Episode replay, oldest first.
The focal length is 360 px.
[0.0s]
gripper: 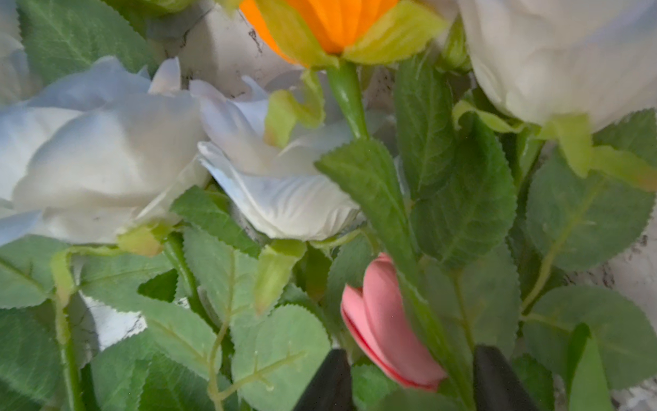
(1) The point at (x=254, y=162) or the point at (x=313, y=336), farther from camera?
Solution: The point at (x=313, y=336).
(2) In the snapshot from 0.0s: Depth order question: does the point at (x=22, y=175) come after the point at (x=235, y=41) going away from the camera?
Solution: No.
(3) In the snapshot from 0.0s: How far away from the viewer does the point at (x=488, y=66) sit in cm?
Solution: 9.3cm.
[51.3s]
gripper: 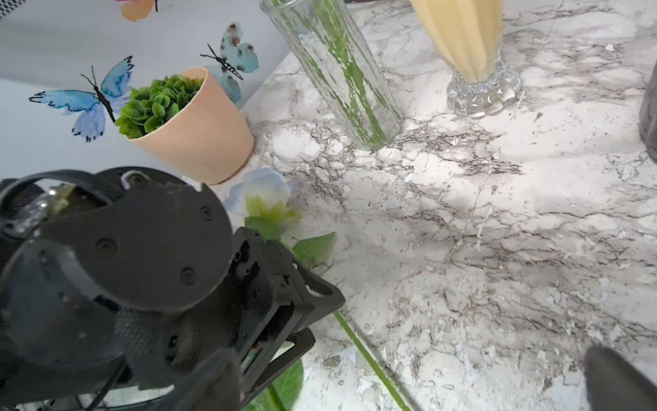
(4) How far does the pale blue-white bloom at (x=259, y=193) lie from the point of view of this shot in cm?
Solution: 43.3cm.
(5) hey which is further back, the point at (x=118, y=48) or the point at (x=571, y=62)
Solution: The point at (x=118, y=48).
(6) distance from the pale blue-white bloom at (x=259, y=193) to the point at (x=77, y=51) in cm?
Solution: 40.4cm.
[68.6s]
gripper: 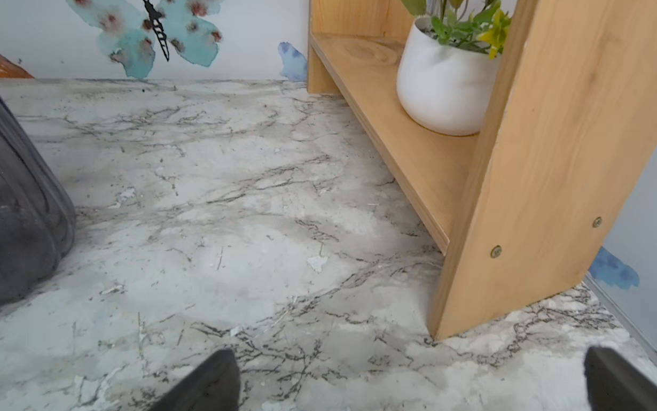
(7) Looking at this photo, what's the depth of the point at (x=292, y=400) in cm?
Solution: 21.5cm.
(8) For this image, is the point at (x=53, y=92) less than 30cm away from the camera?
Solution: No.
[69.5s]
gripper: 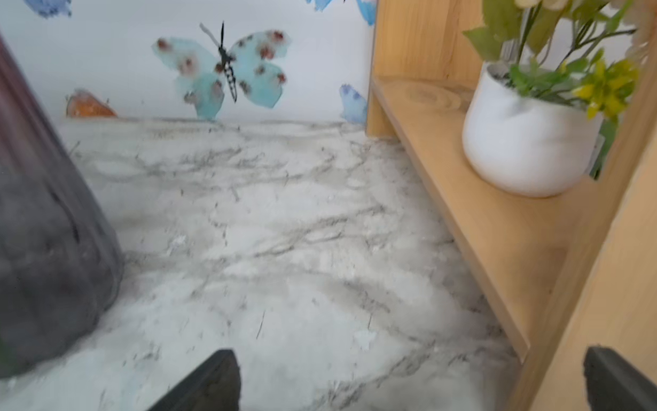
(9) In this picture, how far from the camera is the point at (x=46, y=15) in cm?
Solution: 43.4cm.
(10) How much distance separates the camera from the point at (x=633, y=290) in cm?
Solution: 12.8cm.
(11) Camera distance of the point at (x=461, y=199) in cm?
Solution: 23.8cm.
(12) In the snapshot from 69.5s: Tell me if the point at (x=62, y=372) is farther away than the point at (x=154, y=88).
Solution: No.
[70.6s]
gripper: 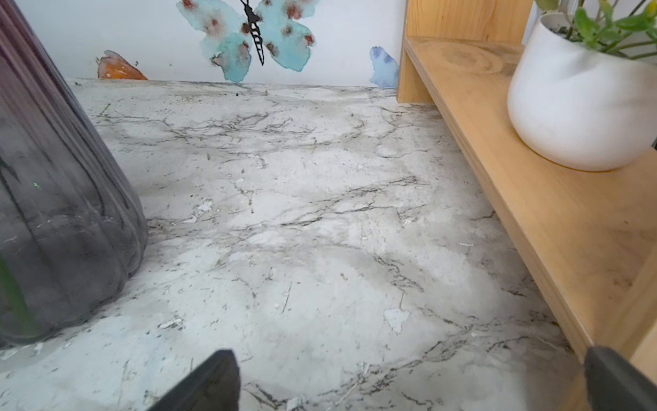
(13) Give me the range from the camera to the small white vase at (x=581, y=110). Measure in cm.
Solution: 17.5cm.
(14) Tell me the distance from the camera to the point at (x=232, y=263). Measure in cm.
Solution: 25.7cm.
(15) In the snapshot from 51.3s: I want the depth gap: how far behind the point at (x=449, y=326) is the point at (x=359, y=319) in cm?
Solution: 5.2cm.
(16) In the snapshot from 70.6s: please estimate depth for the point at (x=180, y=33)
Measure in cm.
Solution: 44.0cm.
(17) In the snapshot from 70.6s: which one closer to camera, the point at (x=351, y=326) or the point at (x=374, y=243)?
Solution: The point at (x=351, y=326).
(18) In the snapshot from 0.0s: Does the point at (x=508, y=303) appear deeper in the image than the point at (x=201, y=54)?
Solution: No.
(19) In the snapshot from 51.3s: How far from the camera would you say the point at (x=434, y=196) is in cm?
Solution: 36.9cm.
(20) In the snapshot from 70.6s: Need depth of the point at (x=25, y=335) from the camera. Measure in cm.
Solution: 21.6cm.
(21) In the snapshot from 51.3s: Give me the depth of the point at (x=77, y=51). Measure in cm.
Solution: 61.4cm.
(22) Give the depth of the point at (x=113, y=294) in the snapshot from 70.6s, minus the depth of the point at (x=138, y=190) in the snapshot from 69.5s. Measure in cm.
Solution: -13.1cm.
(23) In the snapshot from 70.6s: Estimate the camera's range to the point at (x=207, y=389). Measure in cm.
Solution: 9.5cm.
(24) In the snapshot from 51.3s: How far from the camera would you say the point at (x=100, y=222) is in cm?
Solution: 13.6cm.
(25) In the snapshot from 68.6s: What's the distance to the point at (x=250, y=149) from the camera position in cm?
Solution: 38.9cm.
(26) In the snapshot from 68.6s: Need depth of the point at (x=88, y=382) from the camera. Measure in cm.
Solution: 22.3cm.
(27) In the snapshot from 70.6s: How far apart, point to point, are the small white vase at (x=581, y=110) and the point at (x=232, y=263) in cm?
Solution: 23.4cm.
